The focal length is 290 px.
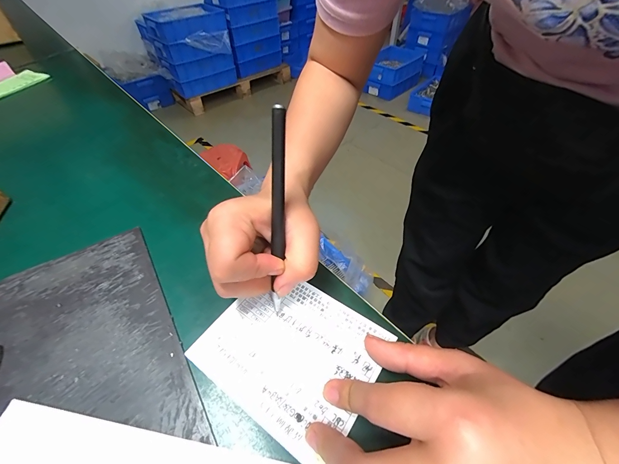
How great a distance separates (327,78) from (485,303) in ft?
1.93

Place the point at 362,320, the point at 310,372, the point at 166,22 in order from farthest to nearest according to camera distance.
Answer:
1. the point at 166,22
2. the point at 362,320
3. the point at 310,372

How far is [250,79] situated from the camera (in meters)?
1.89

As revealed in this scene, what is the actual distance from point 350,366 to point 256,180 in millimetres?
1060

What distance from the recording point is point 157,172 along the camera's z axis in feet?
1.07

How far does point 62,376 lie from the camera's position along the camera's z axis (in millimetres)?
182

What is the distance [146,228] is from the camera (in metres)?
0.27

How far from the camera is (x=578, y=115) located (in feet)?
0.92

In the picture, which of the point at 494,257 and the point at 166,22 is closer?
the point at 494,257

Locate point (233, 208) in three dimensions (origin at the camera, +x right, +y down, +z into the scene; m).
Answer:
(-0.048, -0.015, 0.183)

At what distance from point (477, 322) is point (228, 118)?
183.3 centimetres

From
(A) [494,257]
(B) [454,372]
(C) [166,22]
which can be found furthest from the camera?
(C) [166,22]

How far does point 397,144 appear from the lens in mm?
1646

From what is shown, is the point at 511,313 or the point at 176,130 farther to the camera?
the point at 176,130

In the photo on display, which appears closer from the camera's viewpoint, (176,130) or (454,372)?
(454,372)

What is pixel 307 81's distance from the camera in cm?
30.1

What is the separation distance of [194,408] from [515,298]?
2.111 feet

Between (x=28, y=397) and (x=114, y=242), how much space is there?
0.12 m

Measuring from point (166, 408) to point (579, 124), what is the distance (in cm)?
42.1

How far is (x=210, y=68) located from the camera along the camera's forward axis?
66.49 inches

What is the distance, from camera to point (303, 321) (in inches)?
8.09

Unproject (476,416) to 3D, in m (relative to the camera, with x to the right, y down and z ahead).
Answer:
(0.067, 0.074, 0.116)

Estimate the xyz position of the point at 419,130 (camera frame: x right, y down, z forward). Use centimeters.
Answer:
(62.0, -56.9, 162.4)
